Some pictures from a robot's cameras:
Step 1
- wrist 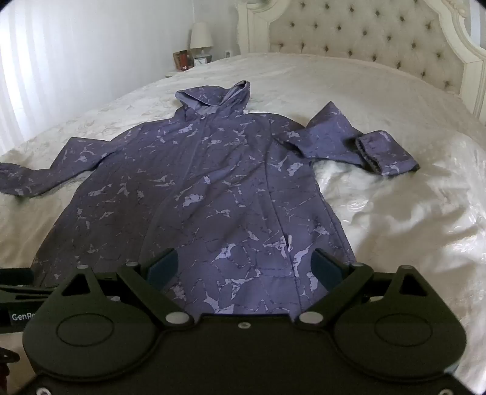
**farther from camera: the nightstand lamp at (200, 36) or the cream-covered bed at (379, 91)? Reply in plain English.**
The nightstand lamp is more distant.

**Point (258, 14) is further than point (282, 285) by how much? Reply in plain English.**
Depth difference is 96.9 cm.

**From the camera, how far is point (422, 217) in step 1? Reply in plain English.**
Approximately 25.1 cm.

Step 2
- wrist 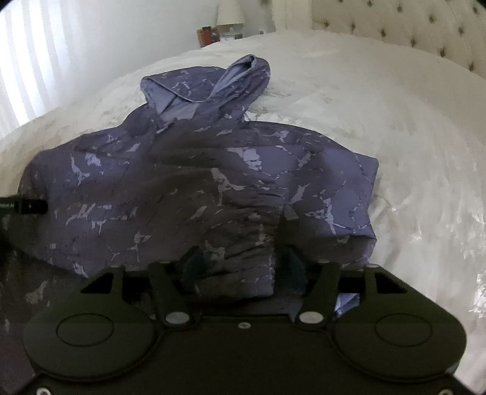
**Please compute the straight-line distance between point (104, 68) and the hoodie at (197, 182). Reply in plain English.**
Estimated: 142.6 cm.

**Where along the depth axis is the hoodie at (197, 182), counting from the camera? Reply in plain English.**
It's 17.0 cm away.

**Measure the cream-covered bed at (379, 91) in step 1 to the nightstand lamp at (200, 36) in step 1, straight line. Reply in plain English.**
147.3 cm

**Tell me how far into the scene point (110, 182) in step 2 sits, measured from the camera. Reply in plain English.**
It's roughly 20.9 cm from the lens.

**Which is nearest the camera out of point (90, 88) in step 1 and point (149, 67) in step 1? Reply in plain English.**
Point (90, 88) in step 1.

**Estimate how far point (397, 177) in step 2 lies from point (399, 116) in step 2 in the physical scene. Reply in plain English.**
~16.1 cm

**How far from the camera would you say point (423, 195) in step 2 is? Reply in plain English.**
17.2 cm, roughly.

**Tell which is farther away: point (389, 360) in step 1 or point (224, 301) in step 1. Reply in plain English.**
I'd go with point (224, 301) in step 1.

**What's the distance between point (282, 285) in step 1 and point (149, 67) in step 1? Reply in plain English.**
Best guess: 180.5 cm.

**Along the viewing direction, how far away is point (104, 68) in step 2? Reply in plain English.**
About 100.3 cm from the camera.

